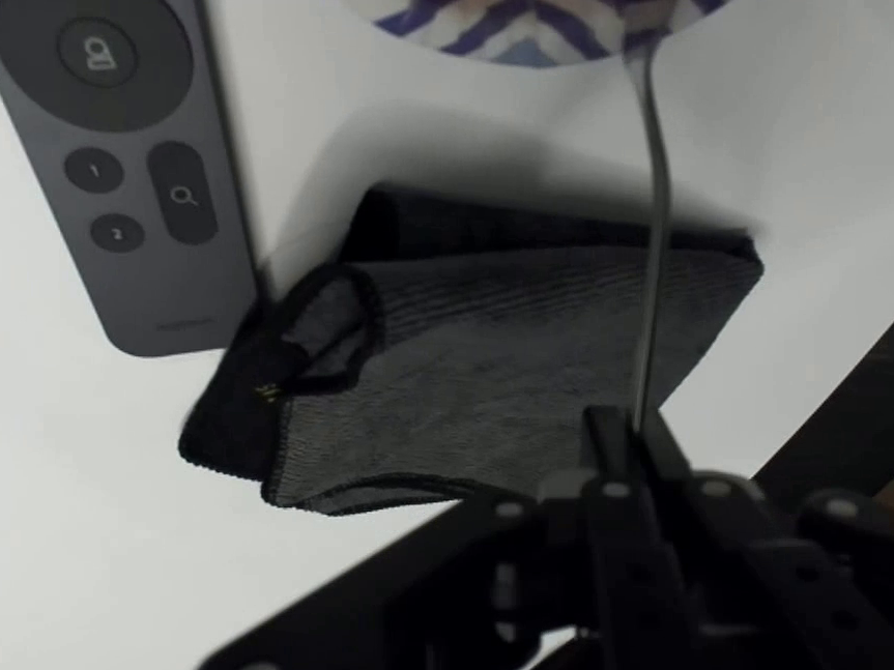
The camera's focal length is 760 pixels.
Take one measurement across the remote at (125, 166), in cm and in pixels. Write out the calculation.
True size: about 4.7 cm
Edges: (39, 183), (230, 147)
Apparent size = sqrt((230 - 39)^2 + (183 - 147)^2) = 194 px
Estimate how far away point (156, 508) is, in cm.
31.0
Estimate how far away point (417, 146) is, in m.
0.212
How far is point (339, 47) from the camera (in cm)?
18.6
